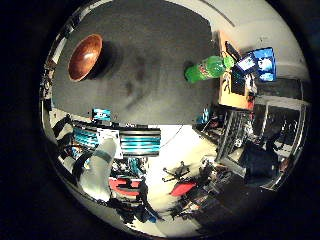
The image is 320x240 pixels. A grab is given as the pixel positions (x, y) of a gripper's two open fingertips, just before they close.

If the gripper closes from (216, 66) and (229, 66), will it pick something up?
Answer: Yes

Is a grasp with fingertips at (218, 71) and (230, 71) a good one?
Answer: No

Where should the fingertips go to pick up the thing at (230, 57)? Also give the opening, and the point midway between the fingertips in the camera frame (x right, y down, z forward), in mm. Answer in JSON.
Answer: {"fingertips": [[218, 52], [224, 75]], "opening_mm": 71, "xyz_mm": [134, -114, 177]}

